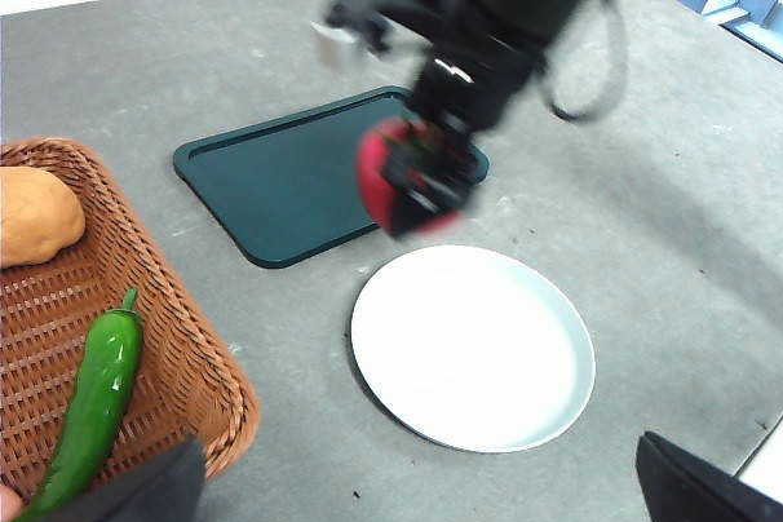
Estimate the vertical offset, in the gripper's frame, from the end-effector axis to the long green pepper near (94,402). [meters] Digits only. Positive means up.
-0.096
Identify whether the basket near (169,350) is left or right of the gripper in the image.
left
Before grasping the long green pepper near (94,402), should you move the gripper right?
no
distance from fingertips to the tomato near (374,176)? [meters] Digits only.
0.318
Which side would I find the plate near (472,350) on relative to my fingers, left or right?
right
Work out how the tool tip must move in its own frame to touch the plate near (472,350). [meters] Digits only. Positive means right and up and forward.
[0.037, -0.117, 0.308]
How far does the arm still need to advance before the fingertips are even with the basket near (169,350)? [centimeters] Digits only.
22.8
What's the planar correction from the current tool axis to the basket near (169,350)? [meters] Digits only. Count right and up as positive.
[-0.158, -0.080]
